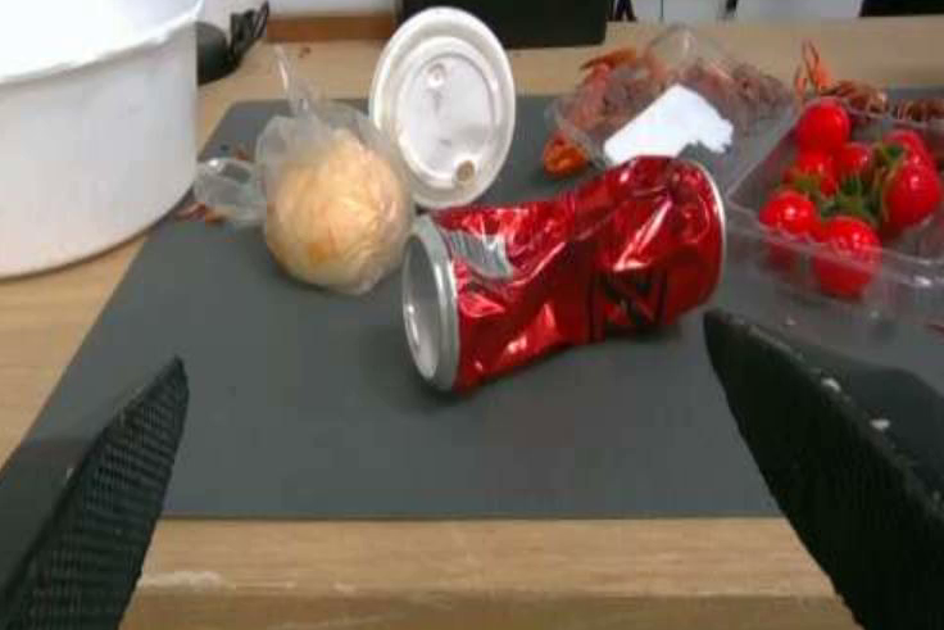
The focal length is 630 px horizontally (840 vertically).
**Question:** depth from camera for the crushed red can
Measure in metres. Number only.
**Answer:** 0.251

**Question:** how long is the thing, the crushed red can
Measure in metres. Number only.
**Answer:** 0.139

